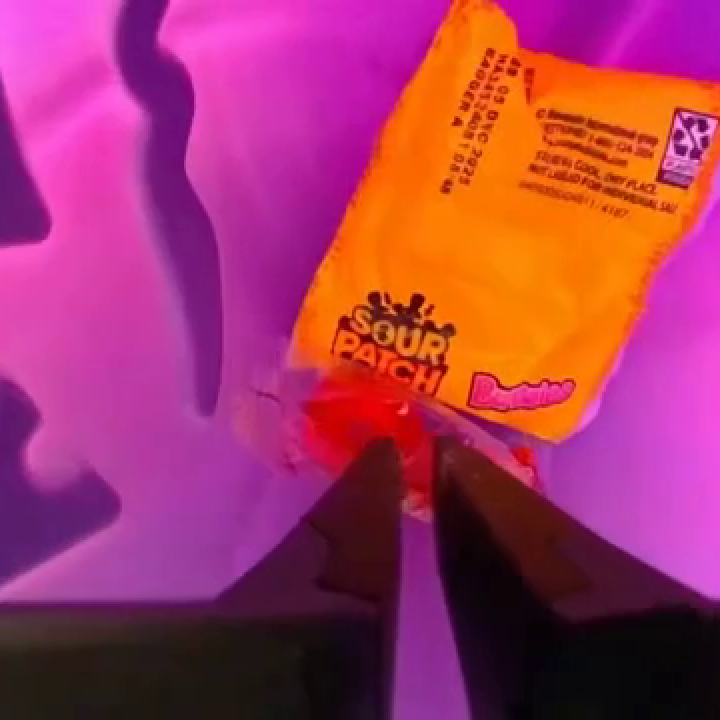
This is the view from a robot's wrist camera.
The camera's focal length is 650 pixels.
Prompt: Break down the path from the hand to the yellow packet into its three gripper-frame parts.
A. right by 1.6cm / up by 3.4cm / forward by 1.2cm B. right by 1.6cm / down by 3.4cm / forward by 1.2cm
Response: A.

